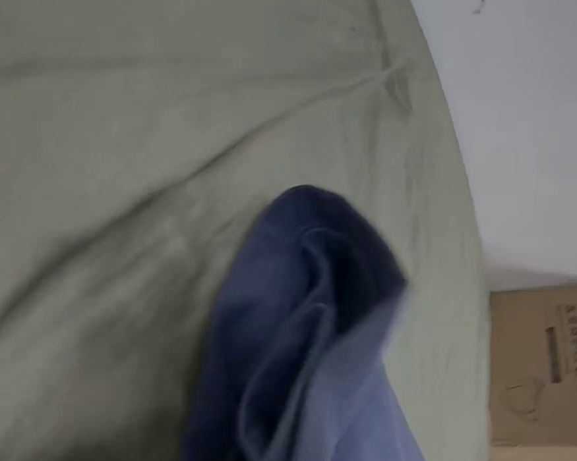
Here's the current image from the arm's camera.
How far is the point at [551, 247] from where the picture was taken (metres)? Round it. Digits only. 1.03
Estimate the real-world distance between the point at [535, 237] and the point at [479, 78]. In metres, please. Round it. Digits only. 0.53
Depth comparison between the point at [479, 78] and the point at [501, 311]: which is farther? point at [501, 311]
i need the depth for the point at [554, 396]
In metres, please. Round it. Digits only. 0.79
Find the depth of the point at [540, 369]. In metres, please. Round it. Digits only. 0.88
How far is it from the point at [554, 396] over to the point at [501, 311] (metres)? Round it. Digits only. 0.37
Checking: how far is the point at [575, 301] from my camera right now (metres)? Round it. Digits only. 1.01
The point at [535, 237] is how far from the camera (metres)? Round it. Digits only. 1.04
